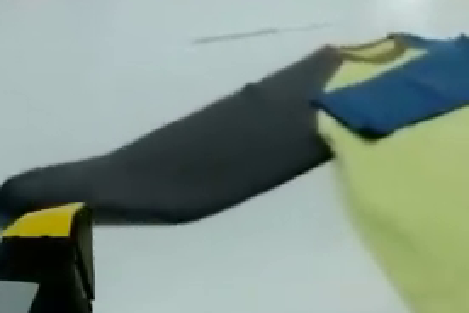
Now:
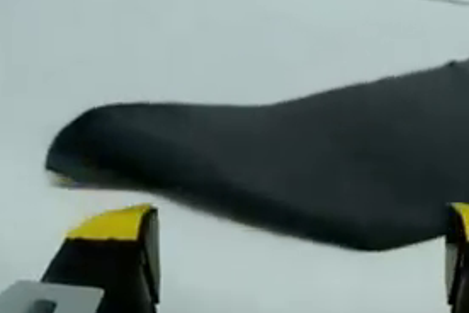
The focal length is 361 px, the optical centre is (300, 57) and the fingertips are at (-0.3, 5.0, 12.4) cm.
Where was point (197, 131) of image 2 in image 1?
[70, 178]
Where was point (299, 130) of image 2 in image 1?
[134, 161]
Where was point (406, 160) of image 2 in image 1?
[208, 162]
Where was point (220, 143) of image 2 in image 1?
[84, 181]
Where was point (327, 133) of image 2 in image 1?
[152, 158]
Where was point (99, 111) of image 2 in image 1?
[9, 178]
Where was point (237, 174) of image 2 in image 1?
[100, 195]
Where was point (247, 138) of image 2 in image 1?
[100, 174]
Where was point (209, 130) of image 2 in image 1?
[77, 174]
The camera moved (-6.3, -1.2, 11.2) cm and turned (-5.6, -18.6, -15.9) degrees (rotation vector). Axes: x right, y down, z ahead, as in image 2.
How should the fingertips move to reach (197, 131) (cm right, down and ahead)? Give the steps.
Same point in image 1: (70, 178)
Lens distortion: too large to triangulate
Depth by eye ≈ 19.2 cm
Right of the camera ≈ -5.7 cm
Down from the camera ≈ 4.1 cm
From the fingertips = (right, down, depth) - fingertips = (-5.7, 4.1, 19.2) - (-0.3, 5.0, 12.4) = (-5.4, -0.9, 6.8) cm
Between the fingers? no
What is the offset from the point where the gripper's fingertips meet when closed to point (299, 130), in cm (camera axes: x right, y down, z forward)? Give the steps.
Same point in image 1: (134, 161)
Lens distortion: too large to triangulate
Depth by eye ≈ 21.7 cm
Right of the camera = (x - centre x) × depth / focal length = (299 - 300) × 21.7 / 361 = -0.1 cm
Down from the camera = (y - centre y) × depth / focal length = (130 - 57) × 21.7 / 361 = 4.4 cm
From the fingertips = (right, down, depth) - fingertips = (-0.1, 4.4, 21.7) - (-0.3, 5.0, 12.4) = (0.2, -0.6, 9.3) cm
Between the fingers? no
